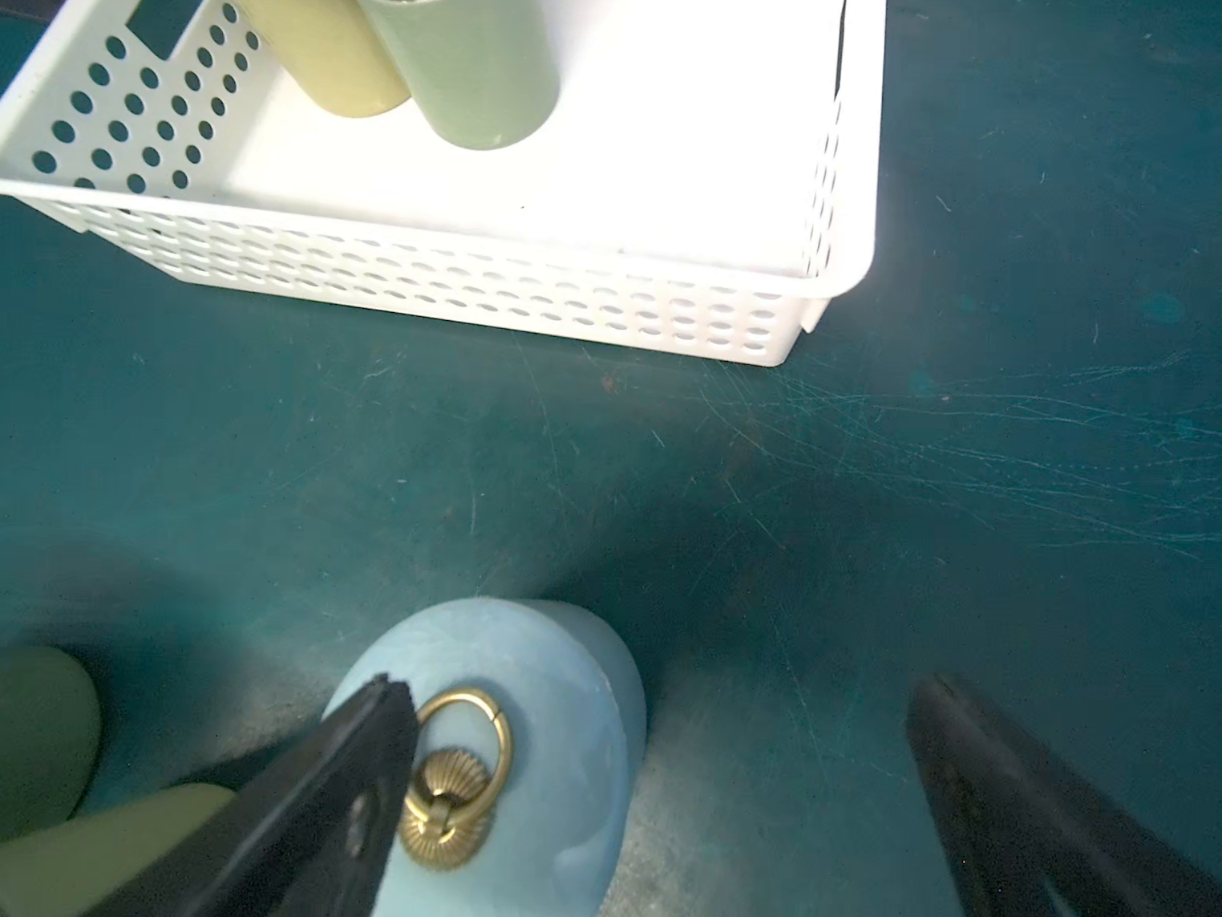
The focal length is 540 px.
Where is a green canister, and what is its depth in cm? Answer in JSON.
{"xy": [451, 9], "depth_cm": 22.6}
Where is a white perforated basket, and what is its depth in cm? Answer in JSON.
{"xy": [670, 223], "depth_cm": 28.5}
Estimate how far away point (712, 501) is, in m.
0.240
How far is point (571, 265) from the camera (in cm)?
19.3
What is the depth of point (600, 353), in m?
0.264
